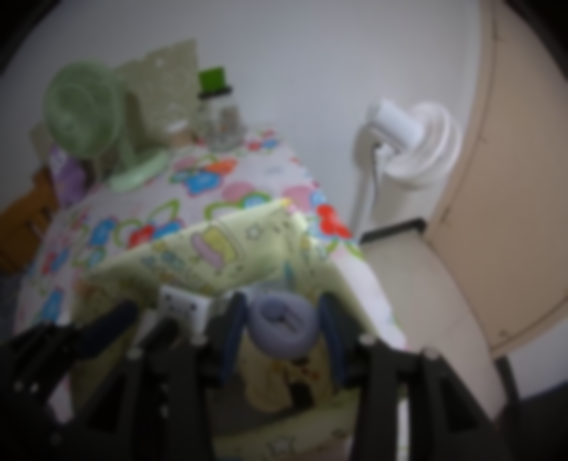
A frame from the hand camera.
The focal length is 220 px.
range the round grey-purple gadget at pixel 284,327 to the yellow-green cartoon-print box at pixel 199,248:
88 millimeters
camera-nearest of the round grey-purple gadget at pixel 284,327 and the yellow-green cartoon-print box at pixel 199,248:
the round grey-purple gadget
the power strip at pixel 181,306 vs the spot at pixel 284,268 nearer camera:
the power strip at pixel 181,306
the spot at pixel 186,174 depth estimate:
387 millimeters
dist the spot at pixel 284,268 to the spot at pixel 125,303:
140 millimeters
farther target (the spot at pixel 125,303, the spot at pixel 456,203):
the spot at pixel 456,203
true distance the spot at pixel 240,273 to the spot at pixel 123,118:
365 millimeters
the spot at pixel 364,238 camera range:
1141 millimeters
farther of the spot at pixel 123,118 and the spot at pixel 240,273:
the spot at pixel 123,118
